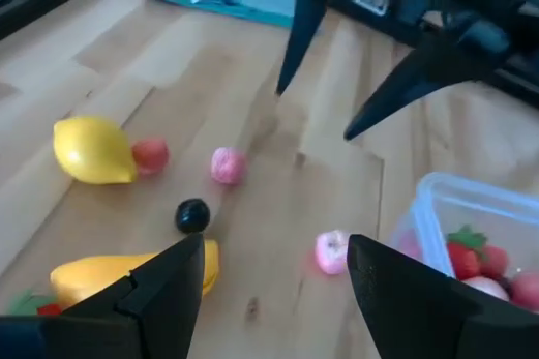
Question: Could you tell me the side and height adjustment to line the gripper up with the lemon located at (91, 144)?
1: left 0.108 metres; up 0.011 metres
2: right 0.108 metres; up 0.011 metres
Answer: 1

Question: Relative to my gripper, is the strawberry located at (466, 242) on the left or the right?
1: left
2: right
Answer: 2

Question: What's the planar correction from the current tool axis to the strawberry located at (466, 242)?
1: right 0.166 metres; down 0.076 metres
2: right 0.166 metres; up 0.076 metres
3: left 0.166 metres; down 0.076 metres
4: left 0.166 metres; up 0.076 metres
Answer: 1

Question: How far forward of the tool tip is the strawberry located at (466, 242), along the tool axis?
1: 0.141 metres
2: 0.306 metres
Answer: 1

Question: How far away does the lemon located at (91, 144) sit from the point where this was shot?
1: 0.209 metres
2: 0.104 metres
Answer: 1

